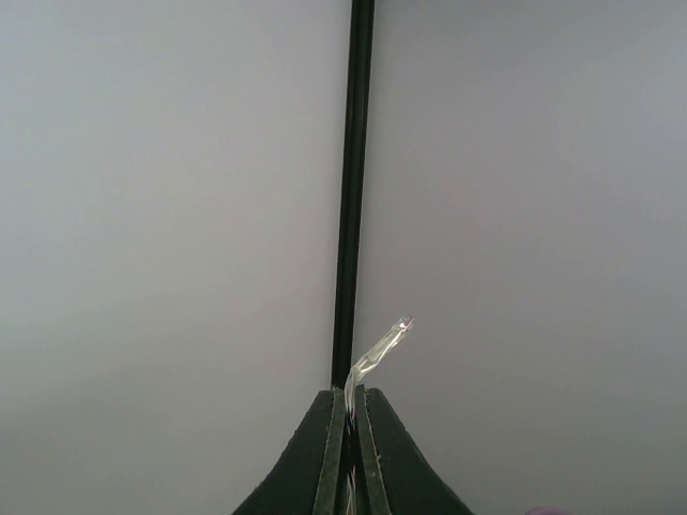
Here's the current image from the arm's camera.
The spot at (634, 165) and the spot at (111, 136): which one is nearer to the camera?
Options: the spot at (634, 165) | the spot at (111, 136)
Answer: the spot at (111, 136)
The spot at (538, 484) and the spot at (39, 104): which one is nearer to the camera?
Options: the spot at (39, 104) | the spot at (538, 484)
Answer: the spot at (39, 104)
The spot at (519, 339) and the spot at (121, 197): which one is nearer to the camera?
Options: the spot at (519, 339) | the spot at (121, 197)
Answer: the spot at (121, 197)
Next, the distance between the spot at (566, 344) and the spot at (111, 136).
Options: 38.0 centimetres | 114.5 centimetres | 66.0 centimetres | 198.8 centimetres
Answer: 66.0 centimetres
depth from camera for the spot at (566, 344)
Options: 116.1 centimetres | 18.3 centimetres | 33.9 centimetres | 62.8 centimetres
Answer: 62.8 centimetres
